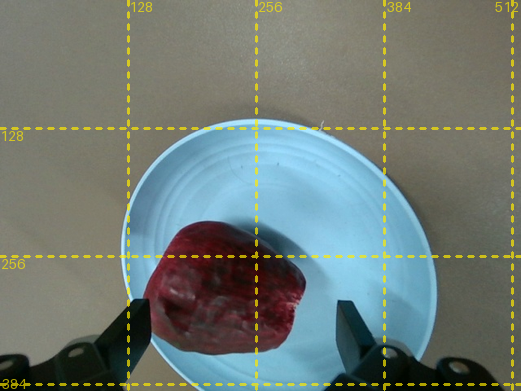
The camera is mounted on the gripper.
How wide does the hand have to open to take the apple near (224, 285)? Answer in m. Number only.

0.073

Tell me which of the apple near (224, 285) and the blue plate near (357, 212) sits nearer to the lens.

apple

